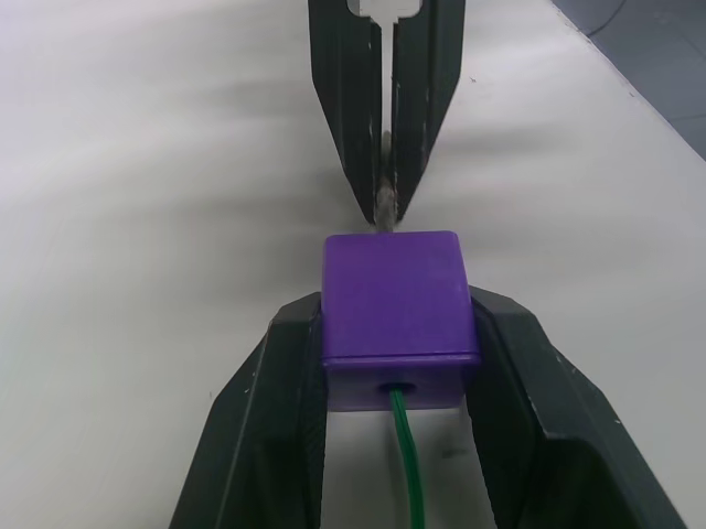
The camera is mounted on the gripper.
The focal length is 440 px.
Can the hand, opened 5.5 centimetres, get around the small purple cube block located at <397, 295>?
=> yes
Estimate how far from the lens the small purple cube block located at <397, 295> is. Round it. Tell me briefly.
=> About 8 centimetres from the camera.
